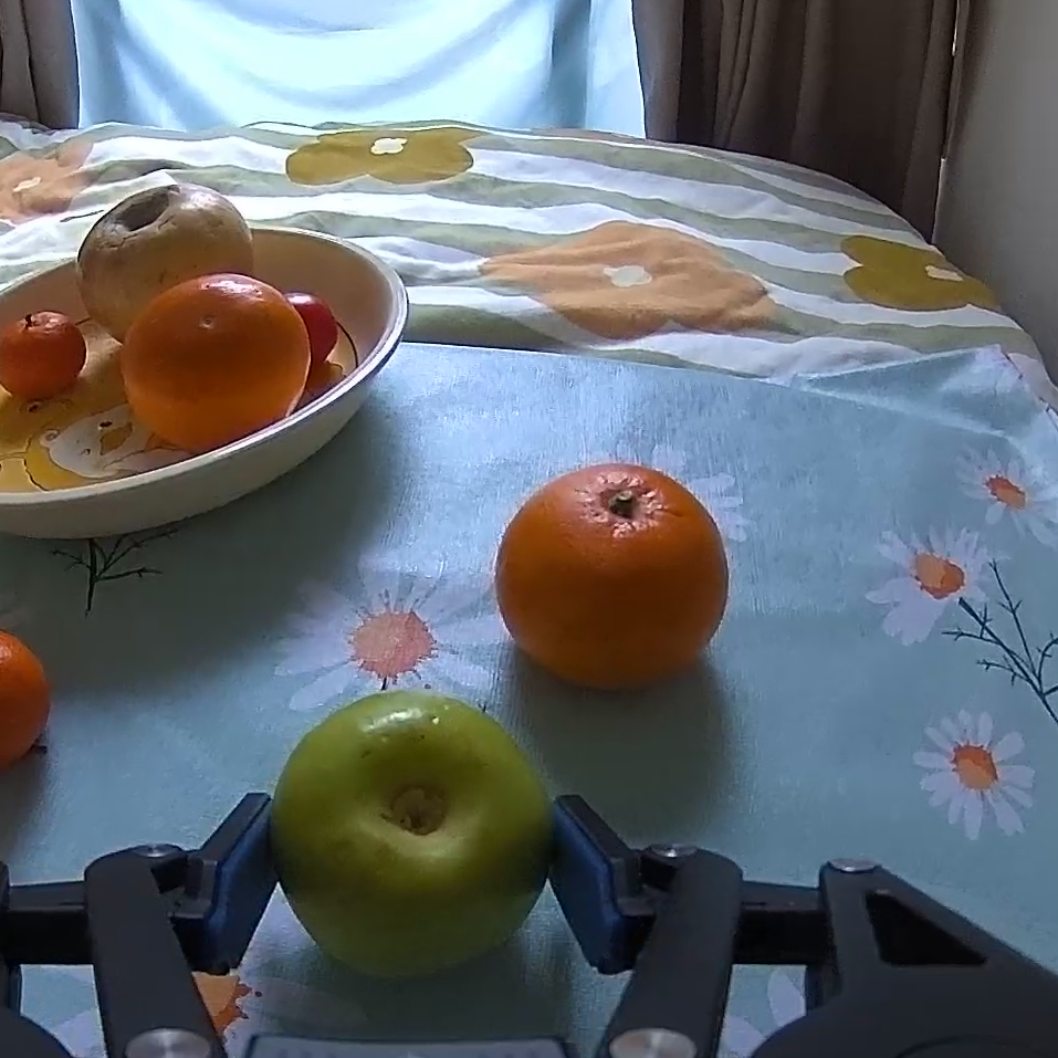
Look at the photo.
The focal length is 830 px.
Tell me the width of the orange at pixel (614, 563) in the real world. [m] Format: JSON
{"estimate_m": 0.056}
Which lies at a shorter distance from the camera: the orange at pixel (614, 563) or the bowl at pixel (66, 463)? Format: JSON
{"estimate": "orange"}
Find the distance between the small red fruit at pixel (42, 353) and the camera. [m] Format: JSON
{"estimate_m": 0.285}
